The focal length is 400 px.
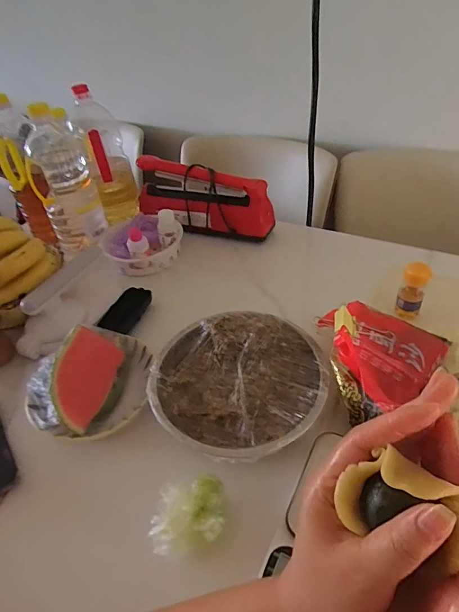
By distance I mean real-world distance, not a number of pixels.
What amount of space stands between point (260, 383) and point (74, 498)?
0.263 m

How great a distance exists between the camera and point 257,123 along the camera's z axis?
1214 millimetres

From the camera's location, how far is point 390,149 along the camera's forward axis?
85.5cm

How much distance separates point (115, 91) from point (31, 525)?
111.5cm

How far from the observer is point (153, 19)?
3.291ft

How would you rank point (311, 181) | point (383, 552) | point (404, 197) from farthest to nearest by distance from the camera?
point (404, 197) > point (311, 181) > point (383, 552)

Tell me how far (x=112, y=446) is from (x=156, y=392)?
0.093m

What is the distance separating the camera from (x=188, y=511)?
398mm

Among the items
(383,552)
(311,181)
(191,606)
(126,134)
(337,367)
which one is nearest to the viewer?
(383,552)

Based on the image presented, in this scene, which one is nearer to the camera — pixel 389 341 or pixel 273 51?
pixel 389 341

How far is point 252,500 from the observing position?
17.90 inches

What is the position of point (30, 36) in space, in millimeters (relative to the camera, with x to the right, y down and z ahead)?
(-577, -780, 1164)

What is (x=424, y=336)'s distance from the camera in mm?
520

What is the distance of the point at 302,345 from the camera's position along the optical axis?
51.8 cm

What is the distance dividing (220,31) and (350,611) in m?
1.222

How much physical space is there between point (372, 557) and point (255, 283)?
546mm

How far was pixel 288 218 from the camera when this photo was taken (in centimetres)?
100.3

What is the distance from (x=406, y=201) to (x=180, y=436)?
29.04 inches

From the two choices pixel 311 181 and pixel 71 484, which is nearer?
pixel 71 484

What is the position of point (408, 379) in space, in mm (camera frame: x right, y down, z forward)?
(213, 88, 480)

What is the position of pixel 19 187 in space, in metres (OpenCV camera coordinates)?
(-0.395, -0.224, 0.756)

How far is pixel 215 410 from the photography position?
1.562 ft

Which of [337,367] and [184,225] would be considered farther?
[184,225]
